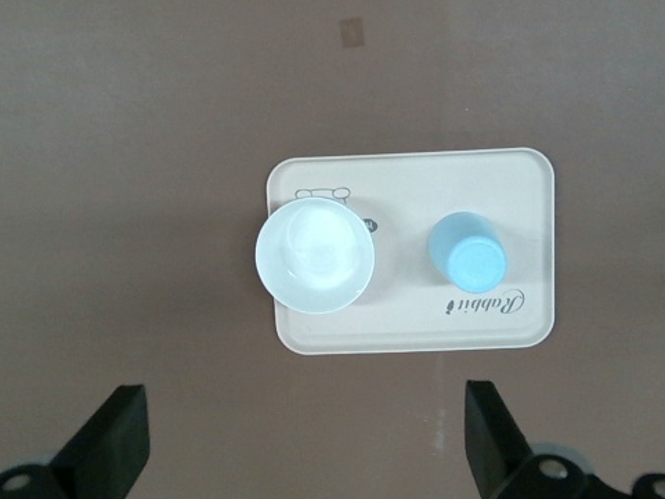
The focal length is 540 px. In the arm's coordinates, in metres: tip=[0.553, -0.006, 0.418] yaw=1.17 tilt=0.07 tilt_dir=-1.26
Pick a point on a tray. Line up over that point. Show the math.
Tray: at (411, 311)
Going straight down, the gripper lands at: (356, 193)
Error right in the picture ≈ 0.058 m
Error up in the picture ≈ -0.133 m
Picture right, in the arm's axes = (cos(yaw), sin(yaw)) = (cos(1.17), sin(1.17)) = (0.390, 0.921)
Picture up, in the arm's axes = (-sin(yaw), cos(yaw)) = (-0.921, 0.390)
Move = error right * picture right + error up * picture up = 0.058 * (0.390, 0.921) + (-0.133) * (-0.921, 0.390) = (0.145, 0.002) m
New position = tip + move = (0.553, -0.006) + (0.145, 0.002) = (0.698, -0.004) m
Distance to move = sqrt(0.145^2 + 0.002^2) = 0.145 m
Lined up already (within 0.02 m)? 0.145 >= 0.02, so no
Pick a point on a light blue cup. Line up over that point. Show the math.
Light blue cup: at (466, 249)
Going straight down, the gripper lands at: (356, 193)
Error right in the picture ≈ 0.103 m
Error up in the picture ≈ -0.039 m
Picture right, in the arm's axes = (cos(yaw), sin(yaw)) = (cos(1.17), sin(1.17)) = (0.390, 0.921)
Picture up, in the arm's axes = (-sin(yaw), cos(yaw)) = (-0.921, 0.390)
Move = error right * picture right + error up * picture up = 0.103 * (0.390, 0.921) + (-0.039) * (-0.921, 0.390) = (0.076, 0.080) m
New position = tip + move = (0.553, -0.006) + (0.076, 0.080) = (0.629, 0.074) m
Distance to move = sqrt(0.076^2 + 0.080^2) = 0.110 m
Lined up already (within 0.02 m)? 0.110 >= 0.02, so no
